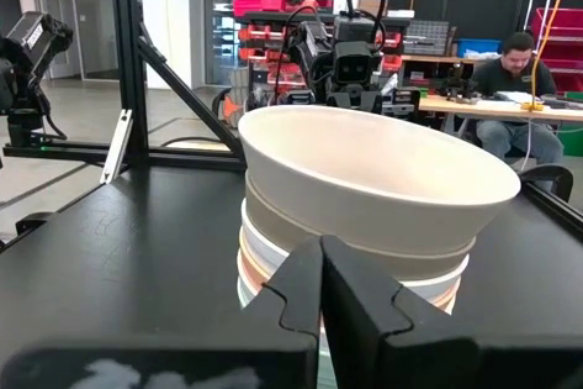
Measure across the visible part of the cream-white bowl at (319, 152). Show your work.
Physical size ≈ 12.7 cm
Edge pixels: (245, 152), (499, 210)
Apparent size = √((499 - 245)² + (210 - 152)²) = 261 px
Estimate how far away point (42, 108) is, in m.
0.77
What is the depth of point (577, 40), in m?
3.19
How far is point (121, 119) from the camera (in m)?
0.71
